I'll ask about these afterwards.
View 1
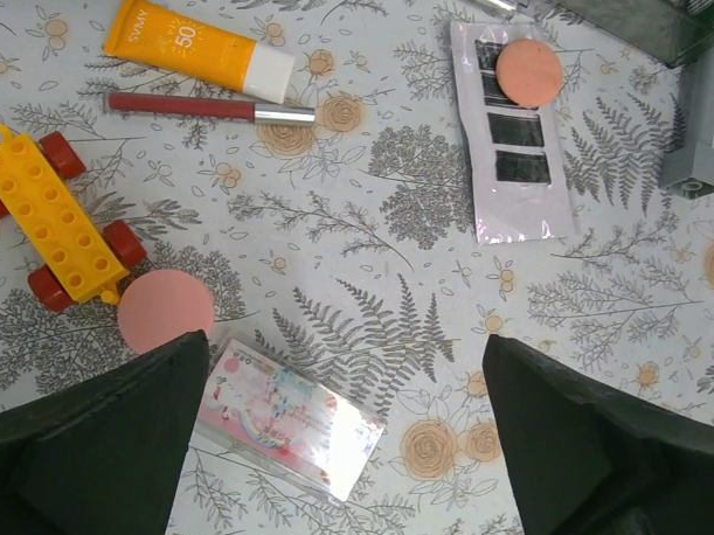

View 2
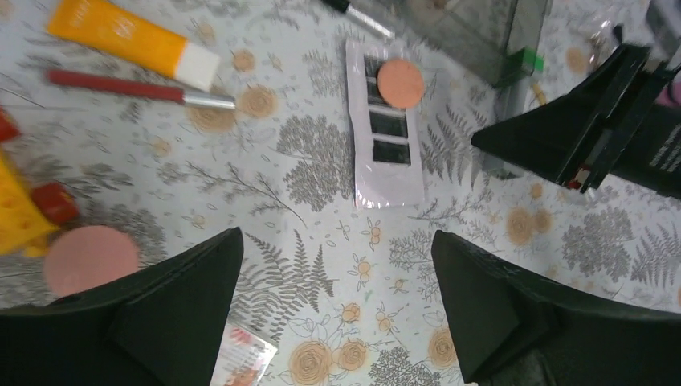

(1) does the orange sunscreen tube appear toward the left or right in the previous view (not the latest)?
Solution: left
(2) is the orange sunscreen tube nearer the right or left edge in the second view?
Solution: left
